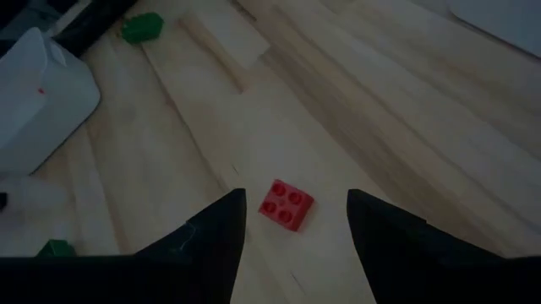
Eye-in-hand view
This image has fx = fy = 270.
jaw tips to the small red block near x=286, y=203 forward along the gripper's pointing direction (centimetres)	9
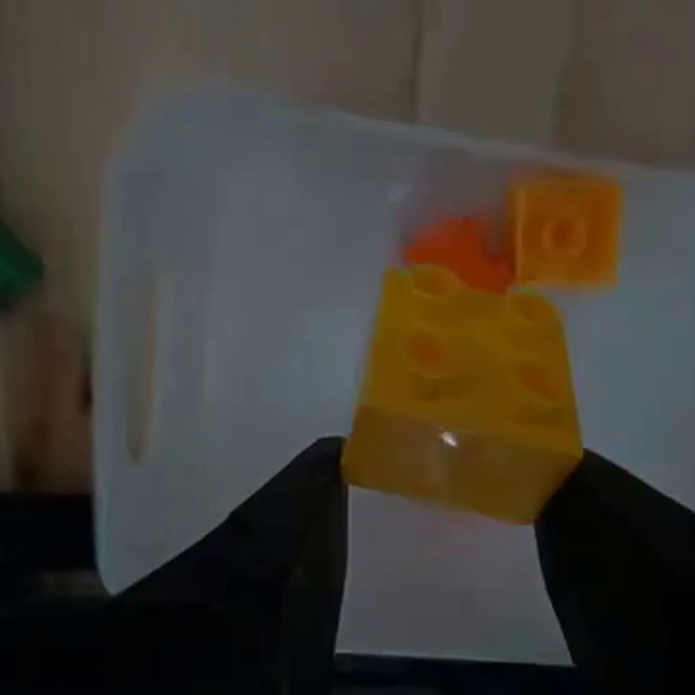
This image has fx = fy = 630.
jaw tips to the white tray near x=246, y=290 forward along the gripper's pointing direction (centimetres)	12
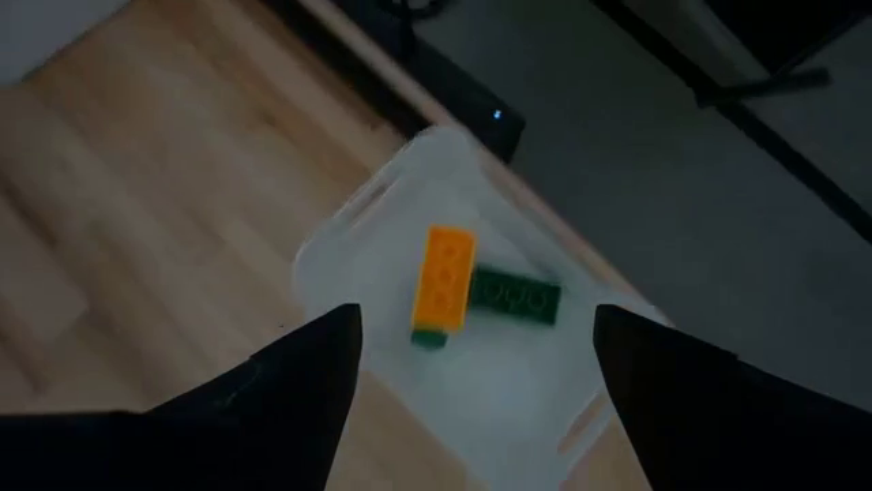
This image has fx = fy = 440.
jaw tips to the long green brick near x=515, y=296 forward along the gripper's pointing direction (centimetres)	19
